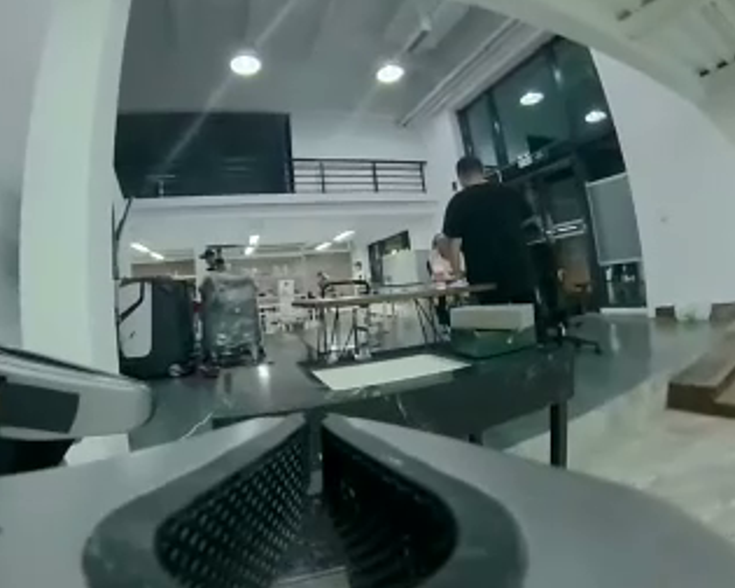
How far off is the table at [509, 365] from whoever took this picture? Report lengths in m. 0.945m
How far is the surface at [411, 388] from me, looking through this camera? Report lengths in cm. 81.6cm
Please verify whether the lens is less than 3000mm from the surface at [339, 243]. no
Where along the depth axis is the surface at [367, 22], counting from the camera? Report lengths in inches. 178.6in
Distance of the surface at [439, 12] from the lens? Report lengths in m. 4.499m
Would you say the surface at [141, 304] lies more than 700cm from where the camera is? no
